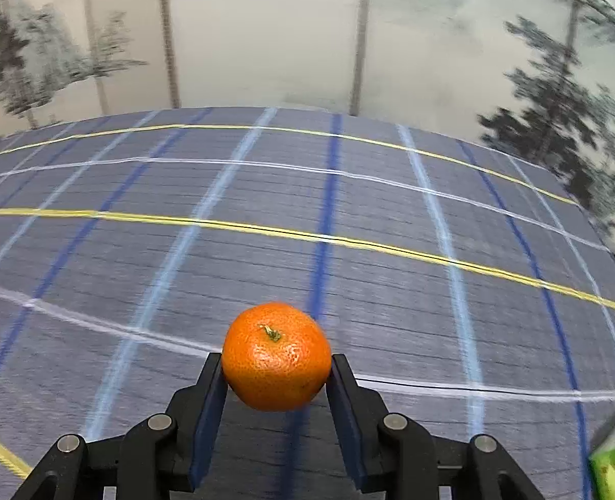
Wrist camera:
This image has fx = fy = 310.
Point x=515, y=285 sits 22 centimetres from the camera.
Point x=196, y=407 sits 7 centimetres from the camera.
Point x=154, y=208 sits 26 centimetres from the camera.
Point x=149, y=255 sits 21 centimetres from the camera.
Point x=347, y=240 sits 24 centimetres from the camera.
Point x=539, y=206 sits 34 centimetres from the camera.
